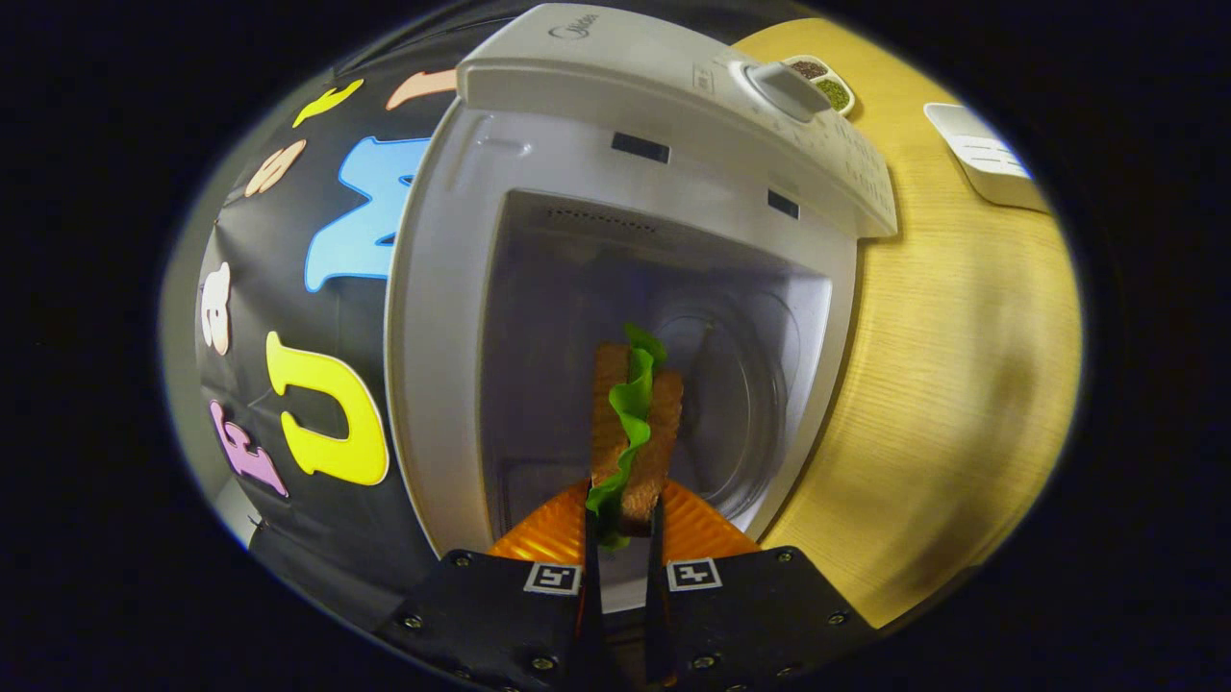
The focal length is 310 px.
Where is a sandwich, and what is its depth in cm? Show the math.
Pixel: (639, 387)
Edge pixels: (591, 435), (675, 440)
Size in pixels = sqrt((675 - 591)^2 + (440 - 435)^2) = 84 px
True size: about 3.4 cm
Depth = focal length * true size / size in pixels = 310 * 3.4 / 84 = 12.5 cm
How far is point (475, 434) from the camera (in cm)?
9.7
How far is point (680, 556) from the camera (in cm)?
7.3
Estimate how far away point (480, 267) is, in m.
0.08
